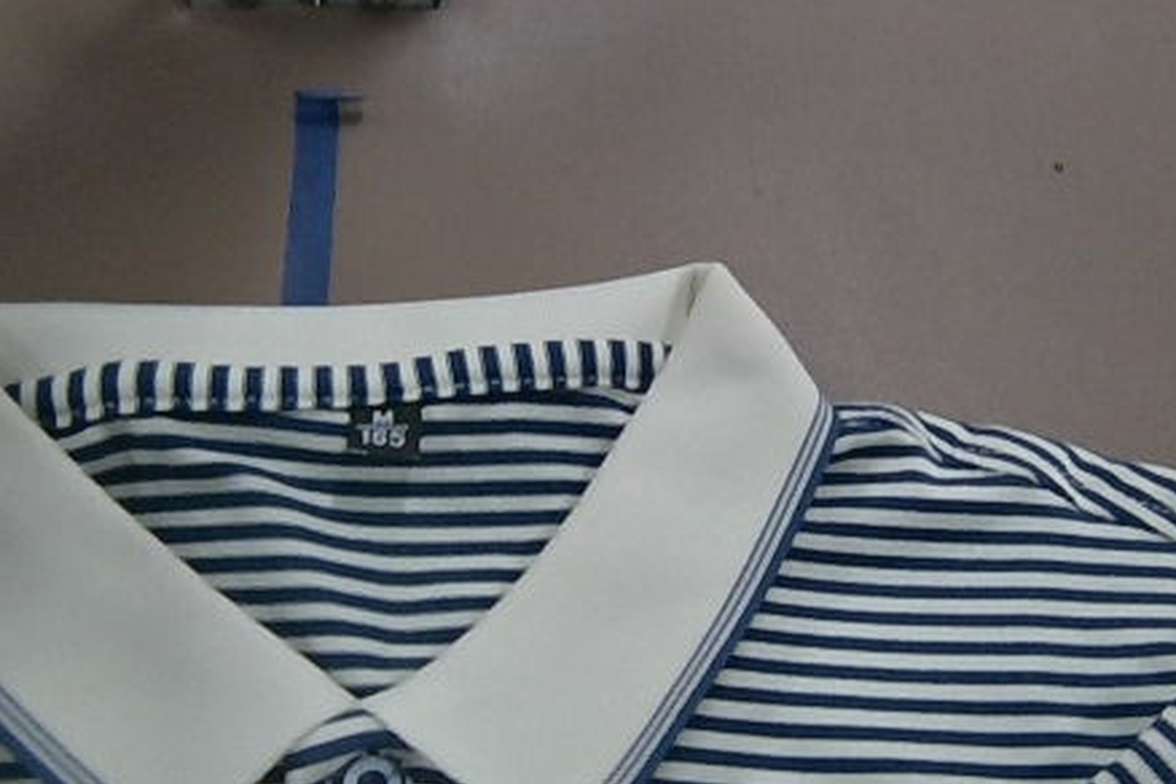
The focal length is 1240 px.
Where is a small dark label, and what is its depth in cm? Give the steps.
Location: (382, 430)
Opposite edges: (347, 432), (420, 432)
Apparent size = 420 - 347 = 73 px
Actual size ≈ 1.4 cm
Depth = focal length · actual size / apparent size = 1240 · 1.4 / 73 = 23.8 cm
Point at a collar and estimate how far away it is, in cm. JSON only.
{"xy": [98, 656], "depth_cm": 22.1}
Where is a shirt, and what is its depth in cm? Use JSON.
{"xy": [455, 704], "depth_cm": 22.6}
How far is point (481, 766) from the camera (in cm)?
22.0
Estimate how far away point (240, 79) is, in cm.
30.3
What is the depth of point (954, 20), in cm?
34.5
